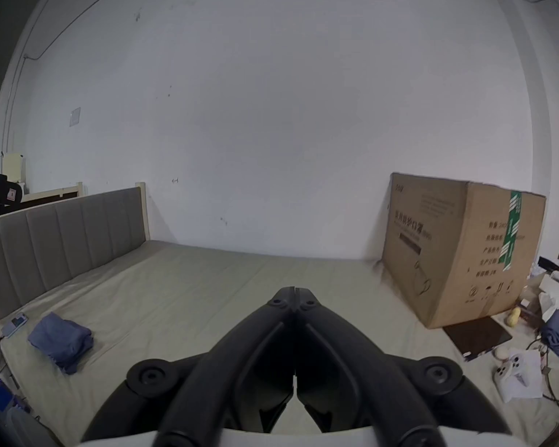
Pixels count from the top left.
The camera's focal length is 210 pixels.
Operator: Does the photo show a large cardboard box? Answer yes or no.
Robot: yes
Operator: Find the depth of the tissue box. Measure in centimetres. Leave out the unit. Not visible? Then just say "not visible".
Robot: not visible
